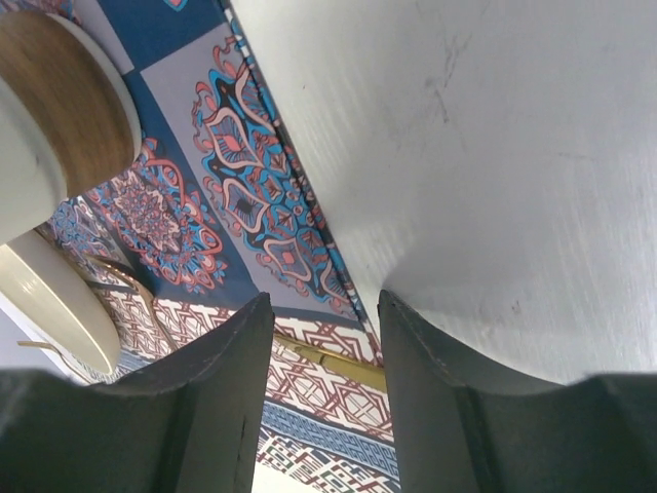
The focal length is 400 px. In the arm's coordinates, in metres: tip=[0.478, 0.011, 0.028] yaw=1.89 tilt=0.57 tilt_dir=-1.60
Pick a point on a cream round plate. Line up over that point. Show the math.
Cream round plate: at (69, 308)
Spot straight below the gripper: (340, 281)
Offset right in the image ≈ -0.219 m
Offset up in the image ≈ -0.116 m
Image right, in the arm's axes = (cos(yaw), sin(yaw)) = (cos(1.89), sin(1.89)) = (-0.314, 0.949)
Image up, in the arm's axes = (-sin(yaw), cos(yaw)) = (-0.949, -0.314)
Move = offset right × image right + offset up × image up = -0.219 × (-0.314, 0.949) + (-0.116) × (-0.949, -0.314) = (0.179, -0.171) m
New position = tip + move = (0.478, 0.011) + (0.179, -0.171) = (0.657, -0.160) m
Distance to move = √(0.179² + (-0.171)²) = 0.248 m
Lined up to begin with (within 0.02 m)? 0.248 ≥ 0.02, so no
